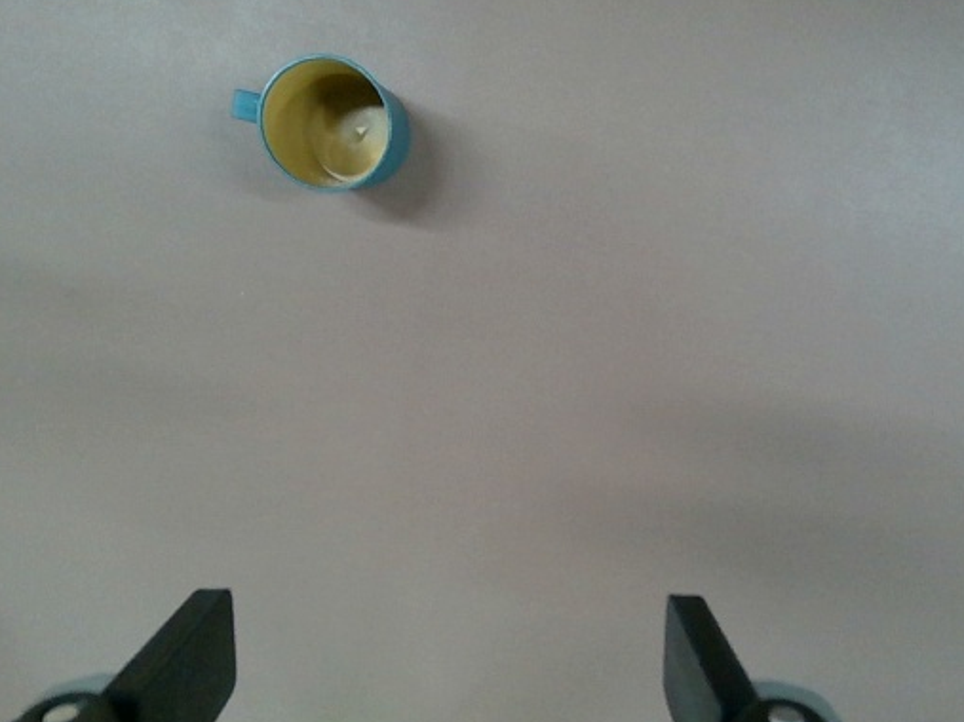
[request] Pushing it away from the image centre, which direction does the handle go: left or right?
[reply] Left
[request] Splitting the photo into two halves along a vertical line through the gripper, is the handle missing from the right or left part?
[reply] Right
